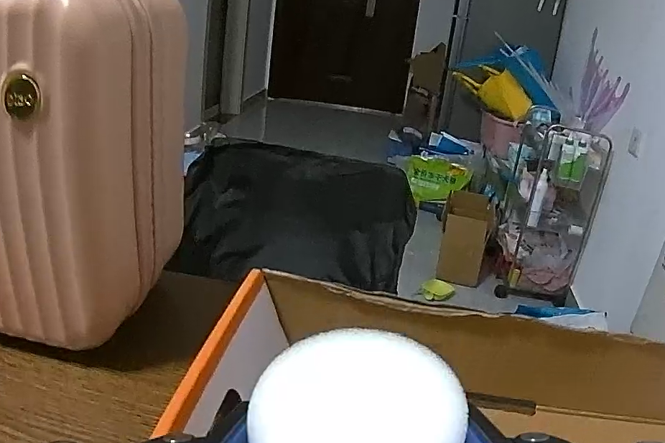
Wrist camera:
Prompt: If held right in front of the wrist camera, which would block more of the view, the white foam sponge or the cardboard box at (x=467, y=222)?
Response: the cardboard box

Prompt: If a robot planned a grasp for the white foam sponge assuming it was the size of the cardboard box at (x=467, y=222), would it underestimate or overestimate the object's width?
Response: overestimate

